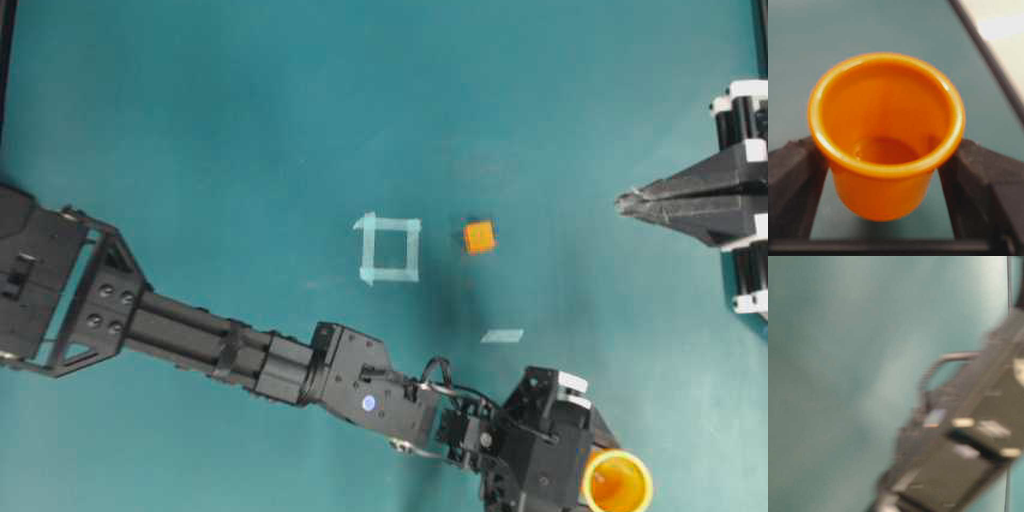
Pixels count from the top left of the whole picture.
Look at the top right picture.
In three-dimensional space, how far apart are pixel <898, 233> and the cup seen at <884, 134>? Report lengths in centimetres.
6.6 centimetres
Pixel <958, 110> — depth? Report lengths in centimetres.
11.8 centimetres
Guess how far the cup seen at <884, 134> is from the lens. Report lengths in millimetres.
155 millimetres
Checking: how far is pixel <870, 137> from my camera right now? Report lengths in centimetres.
15.5 centimetres
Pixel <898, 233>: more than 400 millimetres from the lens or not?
nope
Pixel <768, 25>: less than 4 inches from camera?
nope
